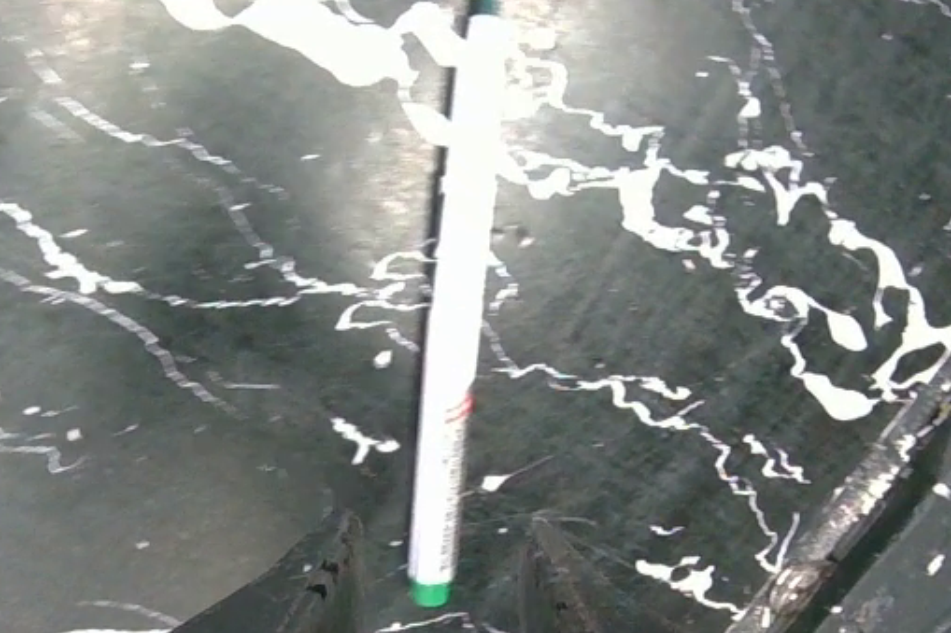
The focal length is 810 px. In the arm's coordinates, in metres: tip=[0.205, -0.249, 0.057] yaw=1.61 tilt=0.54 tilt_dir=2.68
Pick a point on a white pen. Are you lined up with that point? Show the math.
White pen: pixel (451, 348)
Going straight down, the gripper lands at: (391, 440)
Offset right in the picture ≈ 0.012 m
Offset up in the picture ≈ 0.024 m
Picture right, in the arm's axes = (cos(yaw), sin(yaw)) = (cos(1.61), sin(1.61)) = (-0.039, 0.999)
Picture up, in the arm's axes = (-sin(yaw), cos(yaw)) = (-0.999, -0.039)
Move = offset right * picture right + offset up * picture up = 0.012 * (-0.039, 0.999) + 0.024 * (-0.999, -0.039) = (-0.024, 0.011) m
New position = tip + move = (0.205, -0.249) + (-0.024, 0.011) = (0.181, -0.238) m
Distance to move = sqrt((-0.024)^2 + 0.011^2) = 0.026 m
Lined up (within 0.02 m)? 0.026 >= 0.02, so no
